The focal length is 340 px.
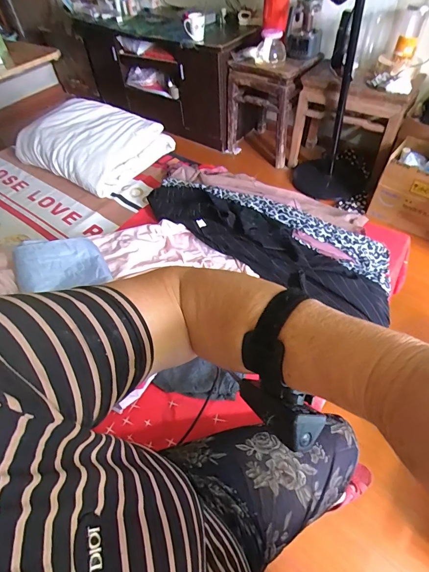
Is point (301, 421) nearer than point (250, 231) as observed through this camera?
Yes

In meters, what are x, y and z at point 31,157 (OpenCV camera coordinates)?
(-0.654, -0.458, 1.201)

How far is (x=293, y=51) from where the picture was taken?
1961 millimetres

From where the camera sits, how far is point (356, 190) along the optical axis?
204.6 centimetres

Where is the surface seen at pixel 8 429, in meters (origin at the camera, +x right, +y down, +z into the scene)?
(-0.111, 0.077, 0.182)

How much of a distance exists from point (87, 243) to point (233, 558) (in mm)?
759

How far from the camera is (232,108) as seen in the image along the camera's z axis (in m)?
2.11

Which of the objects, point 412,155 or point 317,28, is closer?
point 412,155

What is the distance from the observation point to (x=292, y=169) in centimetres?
214.6

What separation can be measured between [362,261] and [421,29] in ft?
5.13

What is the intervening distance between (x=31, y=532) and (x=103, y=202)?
1.07 meters

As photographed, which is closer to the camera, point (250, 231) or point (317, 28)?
point (250, 231)

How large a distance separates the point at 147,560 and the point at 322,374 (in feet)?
0.58

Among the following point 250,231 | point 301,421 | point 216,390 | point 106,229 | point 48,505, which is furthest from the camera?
point 106,229

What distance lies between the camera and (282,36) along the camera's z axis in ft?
6.07

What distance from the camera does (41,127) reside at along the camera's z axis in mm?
1197

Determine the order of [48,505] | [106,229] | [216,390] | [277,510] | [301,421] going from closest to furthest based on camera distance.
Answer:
[48,505], [301,421], [277,510], [216,390], [106,229]

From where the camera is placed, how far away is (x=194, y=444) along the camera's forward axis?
0.55 meters

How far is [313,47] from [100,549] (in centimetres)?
244.2

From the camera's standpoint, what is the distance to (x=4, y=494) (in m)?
0.18

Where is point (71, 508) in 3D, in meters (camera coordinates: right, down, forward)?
(-0.089, 0.138, 0.208)

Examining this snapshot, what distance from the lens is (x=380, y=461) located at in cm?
104.4

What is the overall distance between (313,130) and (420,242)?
112.7 centimetres
